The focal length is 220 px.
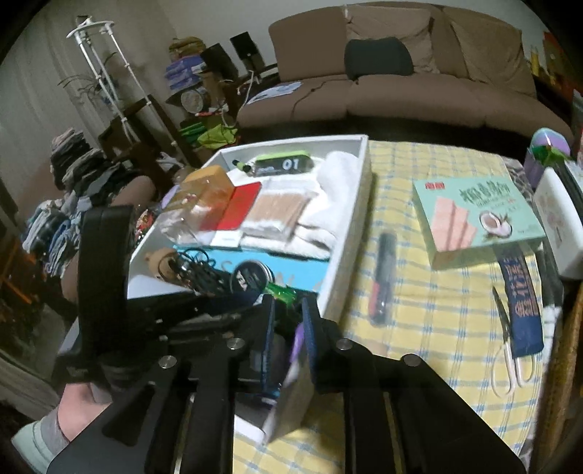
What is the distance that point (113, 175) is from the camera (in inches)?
33.17

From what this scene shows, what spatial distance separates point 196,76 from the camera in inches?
53.01

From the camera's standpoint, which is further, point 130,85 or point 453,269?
point 130,85

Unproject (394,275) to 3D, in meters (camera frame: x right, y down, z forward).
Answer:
(0.136, 0.042, 0.259)

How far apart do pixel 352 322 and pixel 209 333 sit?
0.175 m

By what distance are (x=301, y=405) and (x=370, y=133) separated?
3.246ft

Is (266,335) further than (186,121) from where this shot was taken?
No

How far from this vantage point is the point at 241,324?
139 millimetres

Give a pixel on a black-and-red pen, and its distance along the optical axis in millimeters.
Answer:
(383, 281), 259 millimeters

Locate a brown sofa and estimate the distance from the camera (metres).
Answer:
[401, 84], 0.704 metres

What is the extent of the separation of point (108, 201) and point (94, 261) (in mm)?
1114

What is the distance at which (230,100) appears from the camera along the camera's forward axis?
1.069 meters

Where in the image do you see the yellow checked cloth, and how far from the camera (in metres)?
(419,310), 0.222 metres

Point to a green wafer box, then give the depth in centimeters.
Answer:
(474,215), 21.6 centimeters

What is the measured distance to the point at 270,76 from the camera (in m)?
1.325

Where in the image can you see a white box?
(558, 219)

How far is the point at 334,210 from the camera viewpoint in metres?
0.245

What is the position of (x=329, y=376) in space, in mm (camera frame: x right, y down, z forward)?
(15, 47, 68)

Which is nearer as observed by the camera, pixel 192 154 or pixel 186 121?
pixel 192 154

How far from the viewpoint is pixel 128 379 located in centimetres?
7.4

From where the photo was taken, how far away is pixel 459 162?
33.6 centimetres

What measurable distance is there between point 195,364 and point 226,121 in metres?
1.454
